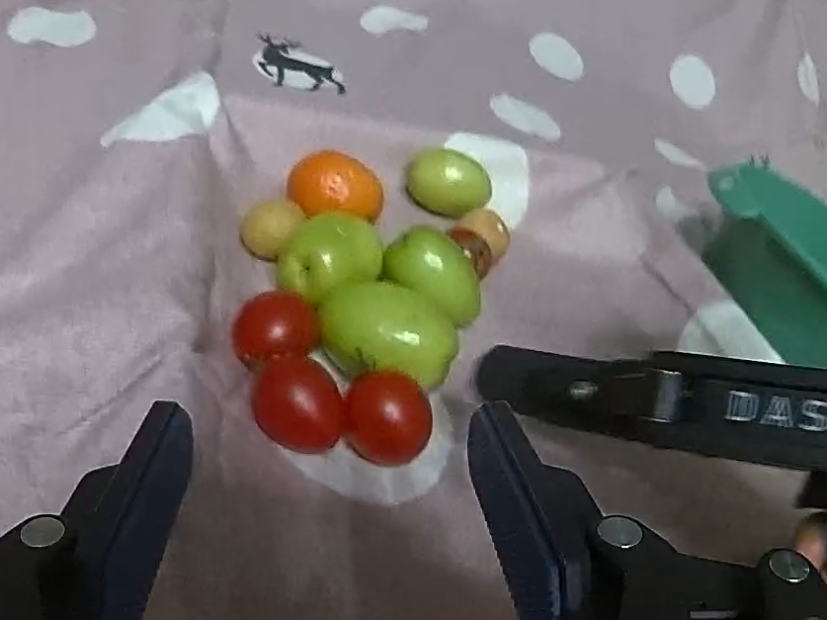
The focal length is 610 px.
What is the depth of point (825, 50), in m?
0.603
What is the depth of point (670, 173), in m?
0.497
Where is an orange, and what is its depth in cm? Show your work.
Position in the image: (328, 180)
Endpoints: (288, 180), (382, 188)
Apparent size = √((382 − 288)² + (188 − 180)²) = 94 px
True size ≈ 4.3 cm
Distance from the camera = focal length × true size / apparent size = 610 × 4.3 / 94 = 27.9 cm
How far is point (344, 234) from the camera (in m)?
0.234
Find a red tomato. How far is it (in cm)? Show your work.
Position in the image: (388, 420)
Endpoints: (390, 372), (390, 466)
Apparent size = 466 − 372 = 94 px
True size ≈ 2.9 cm
Distance from the camera = focal length × true size / apparent size = 610 × 2.9 / 94 = 18.8 cm
